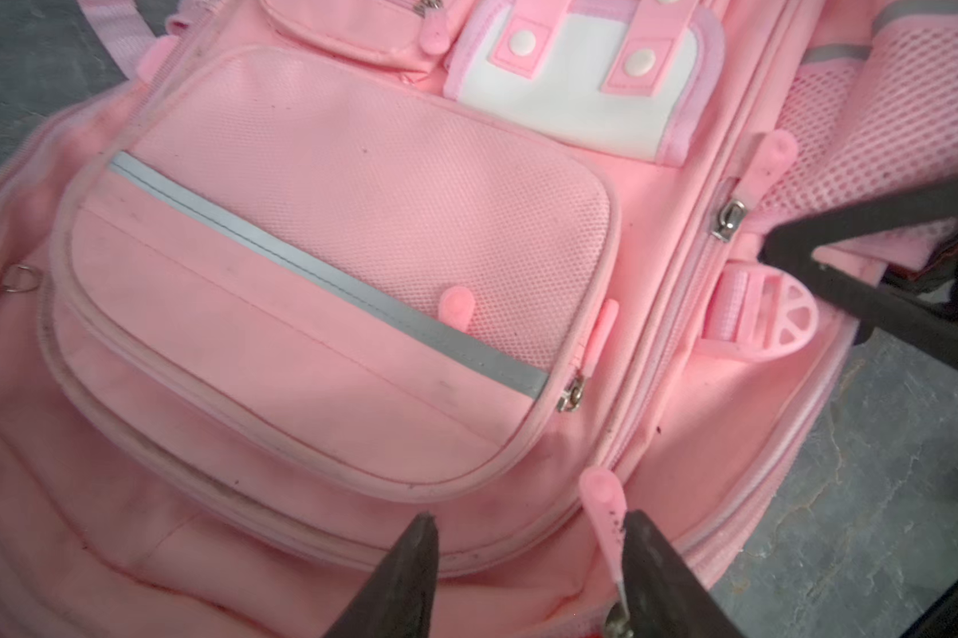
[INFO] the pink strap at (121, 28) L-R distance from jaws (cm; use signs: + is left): +25.3
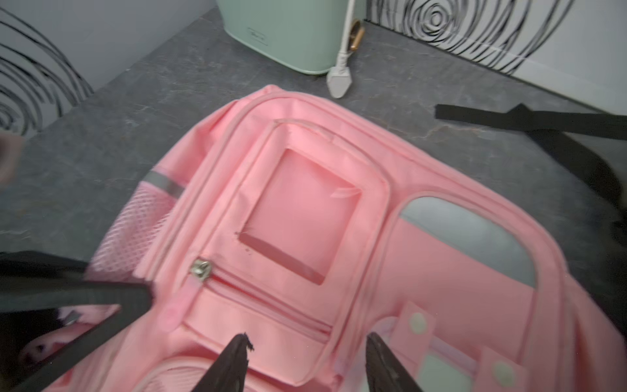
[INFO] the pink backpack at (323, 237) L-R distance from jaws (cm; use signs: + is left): -1.2
